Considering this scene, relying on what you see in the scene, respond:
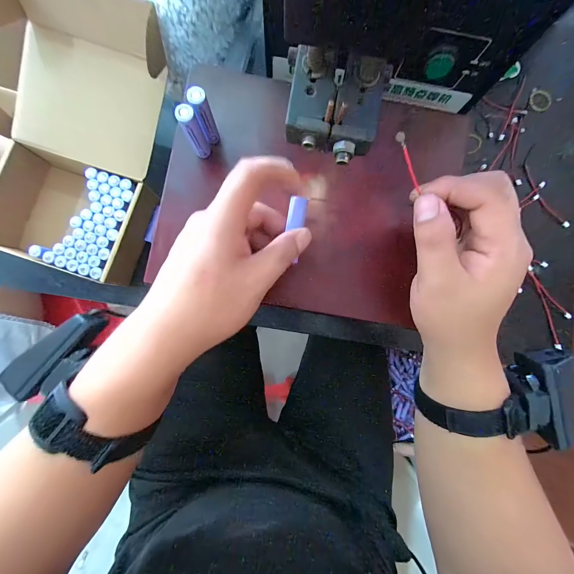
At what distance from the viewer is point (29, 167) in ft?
1.11

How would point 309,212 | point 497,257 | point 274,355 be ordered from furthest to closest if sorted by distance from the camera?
point 274,355
point 309,212
point 497,257

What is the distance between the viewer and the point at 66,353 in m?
0.19

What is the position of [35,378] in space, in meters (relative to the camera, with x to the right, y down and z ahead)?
(-0.177, 0.065, 0.189)

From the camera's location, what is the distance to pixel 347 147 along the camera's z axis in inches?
6.70

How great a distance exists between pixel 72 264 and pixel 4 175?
0.14 m

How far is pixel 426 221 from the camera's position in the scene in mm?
172

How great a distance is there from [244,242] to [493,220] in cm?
15.0

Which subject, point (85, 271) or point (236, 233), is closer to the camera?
point (236, 233)

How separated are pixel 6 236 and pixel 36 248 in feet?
0.22

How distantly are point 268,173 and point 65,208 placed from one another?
15.29 inches

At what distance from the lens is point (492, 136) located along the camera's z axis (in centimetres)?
39.2

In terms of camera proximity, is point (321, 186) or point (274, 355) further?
point (274, 355)

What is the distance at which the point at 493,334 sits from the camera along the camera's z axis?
0.20 meters

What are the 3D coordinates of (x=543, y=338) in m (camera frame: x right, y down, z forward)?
(0.367, 0.074, 0.385)

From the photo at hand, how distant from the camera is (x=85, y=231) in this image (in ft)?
1.04

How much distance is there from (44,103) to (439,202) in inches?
17.83

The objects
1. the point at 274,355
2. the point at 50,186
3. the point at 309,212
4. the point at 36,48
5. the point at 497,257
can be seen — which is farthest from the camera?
the point at 274,355

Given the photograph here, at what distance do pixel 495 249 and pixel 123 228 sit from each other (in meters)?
0.36

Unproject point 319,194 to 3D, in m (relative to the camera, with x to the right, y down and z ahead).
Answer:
(0.031, -0.087, 0.253)

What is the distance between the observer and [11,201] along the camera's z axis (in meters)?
0.33

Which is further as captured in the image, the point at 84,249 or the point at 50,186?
the point at 50,186

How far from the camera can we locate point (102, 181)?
0.32 m
